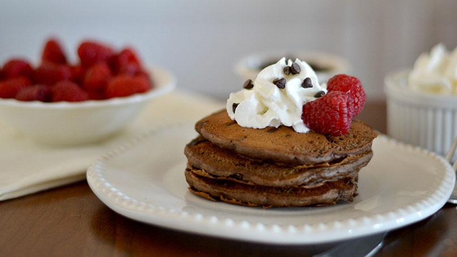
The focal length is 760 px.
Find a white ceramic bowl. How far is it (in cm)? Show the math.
Pixel: (310, 58)
Endpoints: (236, 63), (348, 63)
Size in pixels = 348 − 236 = 112 px
Real size ≈ 9.2 cm
Depth = focal length × real size / size in pixels = 760 × 9.2 / 112 = 62.4 cm
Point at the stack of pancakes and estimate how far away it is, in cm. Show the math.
Pixel: (274, 164)
Endpoints: (188, 161), (366, 164)
Size in pixels = √((366 − 188)² + (164 − 161)²) = 178 px
Real size ≈ 8.9 cm
Depth = focal length × real size / size in pixels = 760 × 8.9 / 178 = 38.0 cm
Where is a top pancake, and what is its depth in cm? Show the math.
Pixel: (285, 141)
Endpoints: (195, 128), (370, 148)
Size in pixels = √((370 − 195)² + (148 − 128)²) = 176 px
Real size ≈ 8.9 cm
Depth = focal length × real size / size in pixels = 760 × 8.9 / 176 = 38.4 cm
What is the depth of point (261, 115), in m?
0.401
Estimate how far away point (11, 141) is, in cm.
51.8
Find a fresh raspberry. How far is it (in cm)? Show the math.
Pixel: (328, 114)
Endpoints: (301, 117), (353, 111)
Size in pixels = √((353 − 301)² + (117 − 111)²) = 52 px
Real size ≈ 2.6 cm
Depth = focal length × real size / size in pixels = 760 × 2.6 / 52 = 38.0 cm
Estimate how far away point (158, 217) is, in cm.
35.2
